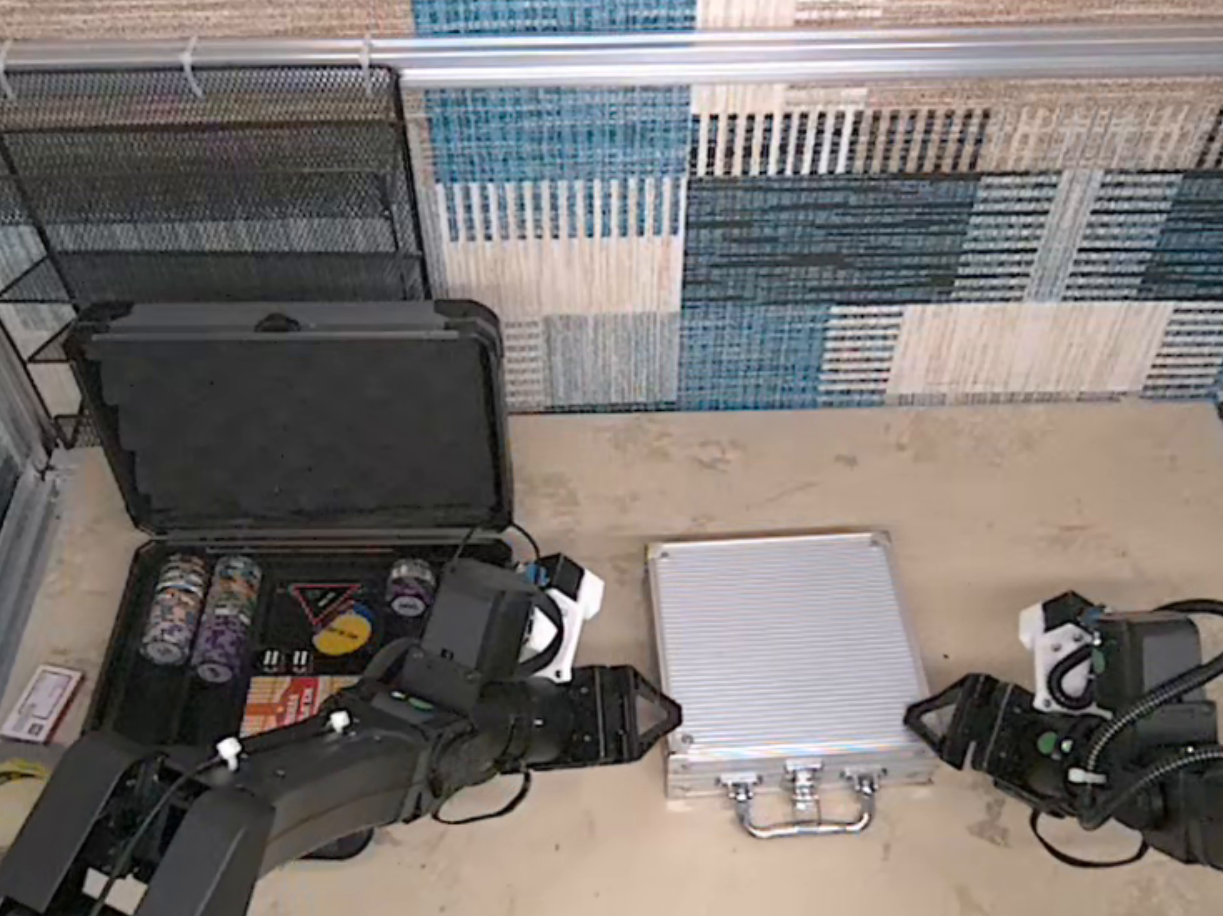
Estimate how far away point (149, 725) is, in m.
1.001
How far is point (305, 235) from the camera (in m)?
1.113
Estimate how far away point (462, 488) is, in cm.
105.4
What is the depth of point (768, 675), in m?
0.992
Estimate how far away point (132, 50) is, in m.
0.947
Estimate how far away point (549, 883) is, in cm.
93.6
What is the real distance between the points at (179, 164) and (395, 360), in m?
0.289
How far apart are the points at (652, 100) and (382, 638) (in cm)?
49.1
